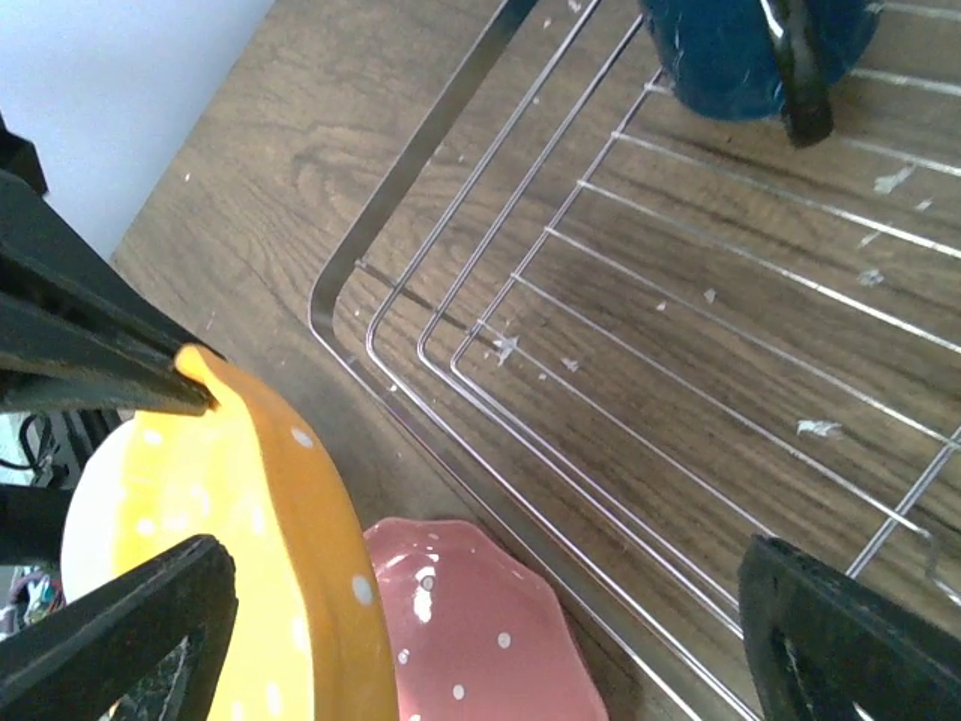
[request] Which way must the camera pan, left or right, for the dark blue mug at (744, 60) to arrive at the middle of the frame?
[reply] right
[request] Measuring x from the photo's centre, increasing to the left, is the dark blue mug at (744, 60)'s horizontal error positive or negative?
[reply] negative
